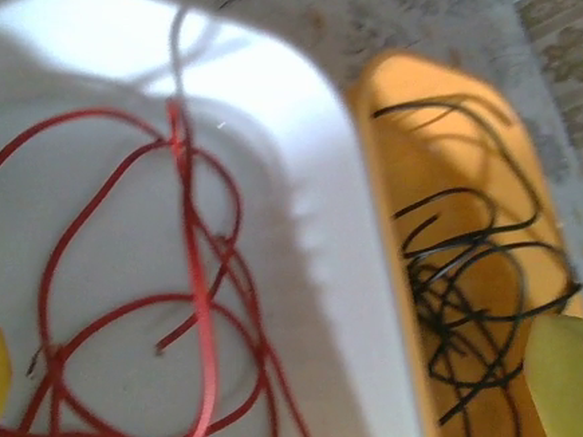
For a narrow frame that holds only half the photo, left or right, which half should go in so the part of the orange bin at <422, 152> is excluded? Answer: left
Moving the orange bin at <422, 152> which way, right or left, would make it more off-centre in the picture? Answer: right
